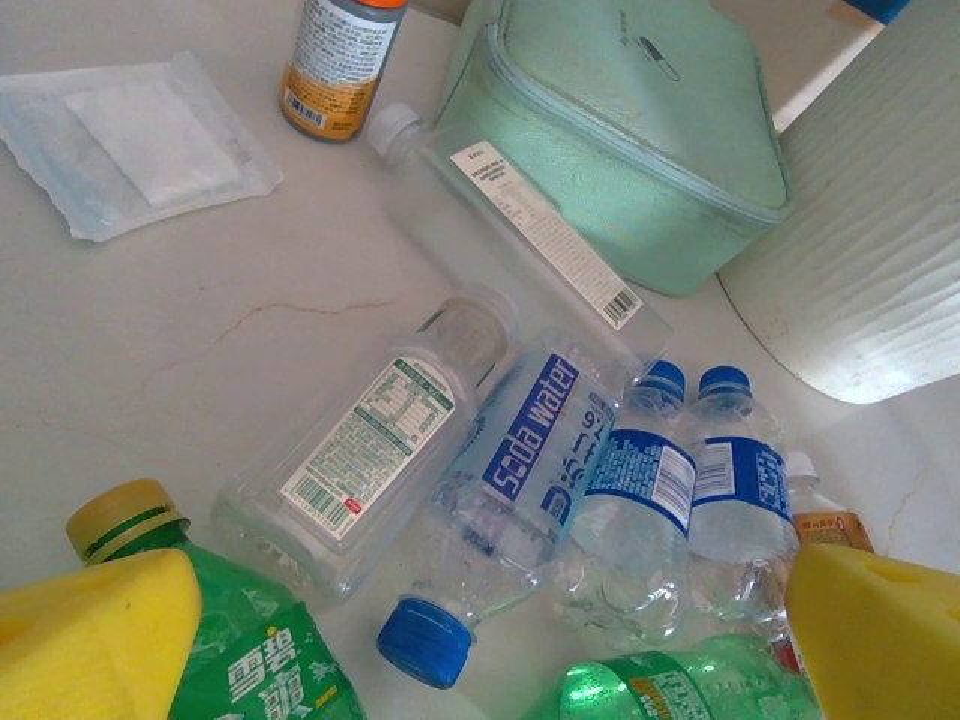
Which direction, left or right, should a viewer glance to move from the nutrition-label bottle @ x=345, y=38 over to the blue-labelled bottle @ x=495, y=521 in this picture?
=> right
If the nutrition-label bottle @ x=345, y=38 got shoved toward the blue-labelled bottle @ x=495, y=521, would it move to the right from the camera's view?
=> yes
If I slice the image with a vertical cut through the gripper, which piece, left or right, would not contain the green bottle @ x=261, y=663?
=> right
